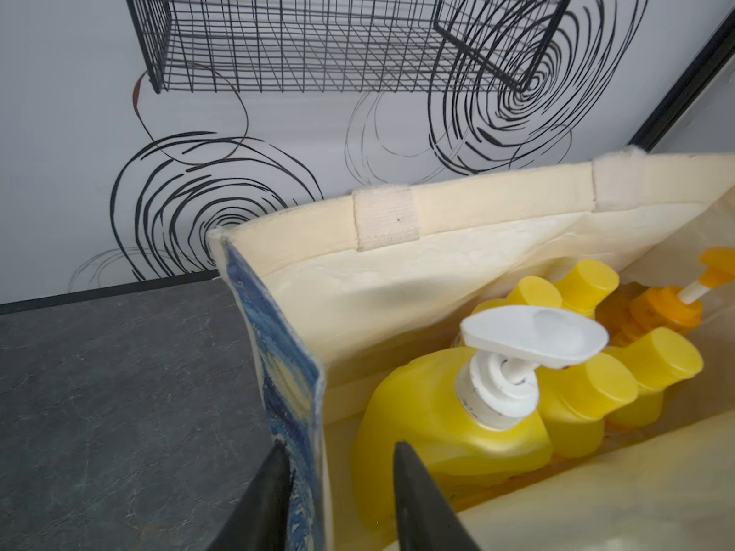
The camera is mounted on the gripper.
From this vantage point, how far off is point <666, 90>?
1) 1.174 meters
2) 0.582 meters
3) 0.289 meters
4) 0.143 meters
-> 2
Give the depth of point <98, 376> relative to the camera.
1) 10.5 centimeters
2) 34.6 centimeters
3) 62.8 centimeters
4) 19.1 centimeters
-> 2
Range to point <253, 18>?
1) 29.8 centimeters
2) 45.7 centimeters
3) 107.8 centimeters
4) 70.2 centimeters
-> 1
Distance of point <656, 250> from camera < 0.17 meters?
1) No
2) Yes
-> 1
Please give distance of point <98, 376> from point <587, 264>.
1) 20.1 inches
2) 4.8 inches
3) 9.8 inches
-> 1
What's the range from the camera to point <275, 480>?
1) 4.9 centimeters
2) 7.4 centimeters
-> 2
